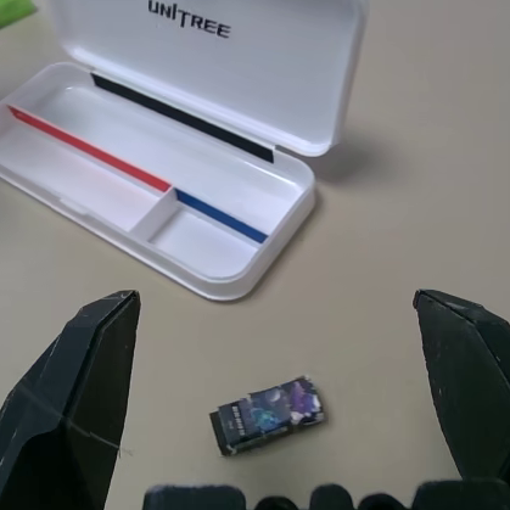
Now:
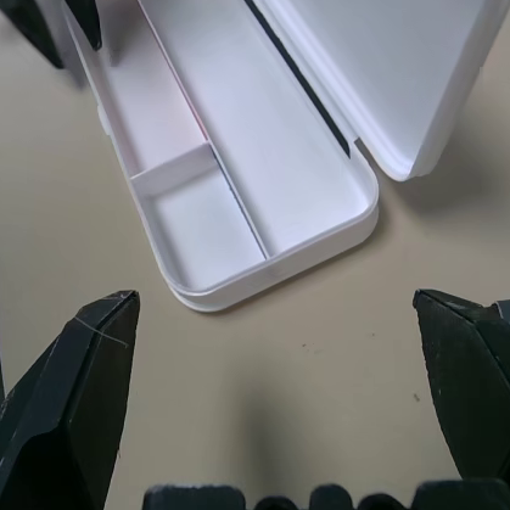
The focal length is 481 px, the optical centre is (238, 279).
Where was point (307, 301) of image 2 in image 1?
hidden
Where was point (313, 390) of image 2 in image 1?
out of view
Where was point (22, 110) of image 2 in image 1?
out of view
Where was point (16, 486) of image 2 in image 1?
on the gripper
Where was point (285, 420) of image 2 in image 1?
out of view
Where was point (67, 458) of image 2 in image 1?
on the gripper
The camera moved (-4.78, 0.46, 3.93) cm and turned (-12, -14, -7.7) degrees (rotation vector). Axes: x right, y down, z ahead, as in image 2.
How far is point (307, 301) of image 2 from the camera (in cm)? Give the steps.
Same point in image 1: hidden, so can't triangulate
Depth ≈ 17.4 cm
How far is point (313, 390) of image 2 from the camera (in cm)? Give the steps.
Same point in image 1: out of view, so can't triangulate
Depth ≈ 16.0 cm
